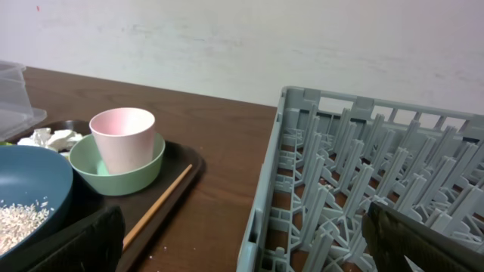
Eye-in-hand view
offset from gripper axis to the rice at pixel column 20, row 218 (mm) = left: 240 and down: 123
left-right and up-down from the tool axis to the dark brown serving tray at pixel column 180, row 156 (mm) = left: 99 and down: 126
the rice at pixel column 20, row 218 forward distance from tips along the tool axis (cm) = 13
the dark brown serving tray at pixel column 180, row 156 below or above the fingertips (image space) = above
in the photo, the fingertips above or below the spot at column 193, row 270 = above
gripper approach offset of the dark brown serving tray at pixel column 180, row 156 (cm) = 28
